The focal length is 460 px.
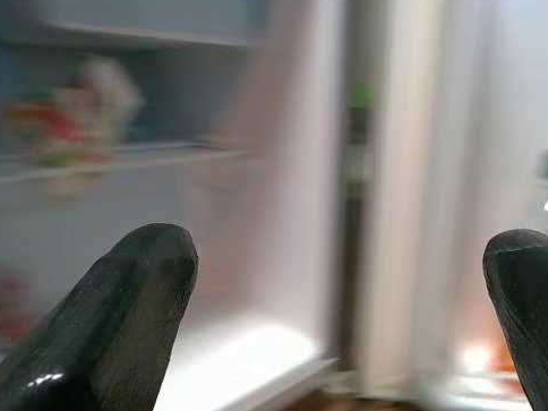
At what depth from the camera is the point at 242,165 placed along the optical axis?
54.5cm

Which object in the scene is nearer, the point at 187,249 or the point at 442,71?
the point at 187,249

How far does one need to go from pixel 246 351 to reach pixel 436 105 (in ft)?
1.03

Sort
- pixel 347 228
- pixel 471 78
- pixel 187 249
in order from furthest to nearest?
1. pixel 347 228
2. pixel 471 78
3. pixel 187 249

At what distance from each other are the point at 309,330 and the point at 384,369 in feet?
0.31

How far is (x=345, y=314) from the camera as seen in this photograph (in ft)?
1.54

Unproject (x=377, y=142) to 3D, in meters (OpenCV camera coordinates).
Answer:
(0.096, -0.058, 0.422)

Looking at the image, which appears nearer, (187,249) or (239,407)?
(187,249)

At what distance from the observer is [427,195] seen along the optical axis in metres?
0.38

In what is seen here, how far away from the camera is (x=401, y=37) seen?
0.39m

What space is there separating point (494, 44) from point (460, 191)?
126 millimetres

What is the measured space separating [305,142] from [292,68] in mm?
77

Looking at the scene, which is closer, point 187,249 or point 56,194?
point 187,249

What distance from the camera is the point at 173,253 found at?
87mm

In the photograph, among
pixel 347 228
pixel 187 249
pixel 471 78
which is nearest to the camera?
pixel 187 249

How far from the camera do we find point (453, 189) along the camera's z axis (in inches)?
14.28

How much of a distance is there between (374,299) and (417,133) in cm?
16.4

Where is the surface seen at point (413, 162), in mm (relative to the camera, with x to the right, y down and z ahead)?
(121, -37, 392)

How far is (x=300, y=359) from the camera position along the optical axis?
0.49 m

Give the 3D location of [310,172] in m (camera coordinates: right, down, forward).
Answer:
(0.039, -0.034, 0.478)

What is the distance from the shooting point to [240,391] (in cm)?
43.6

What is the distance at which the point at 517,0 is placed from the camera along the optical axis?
1.169ft
